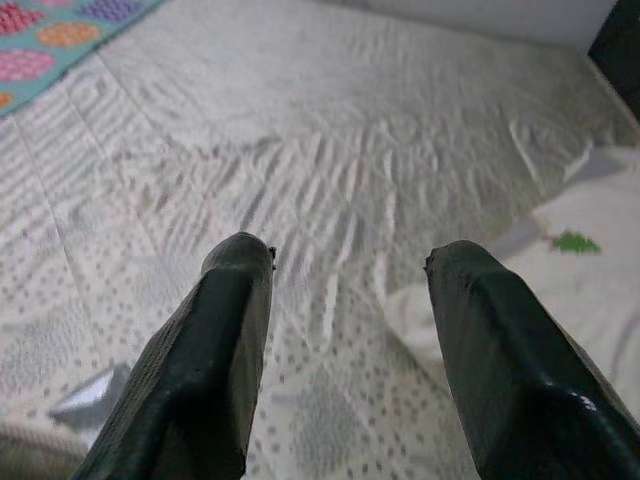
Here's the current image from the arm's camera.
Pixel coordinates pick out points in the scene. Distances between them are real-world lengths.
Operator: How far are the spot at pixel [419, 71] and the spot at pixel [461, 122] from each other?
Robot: 23.2 centimeters
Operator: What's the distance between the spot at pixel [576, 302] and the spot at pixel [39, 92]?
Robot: 91.3 centimeters
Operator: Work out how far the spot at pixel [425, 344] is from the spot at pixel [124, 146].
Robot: 56.6 centimeters
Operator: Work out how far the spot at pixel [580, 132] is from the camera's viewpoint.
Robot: 90.6 centimeters
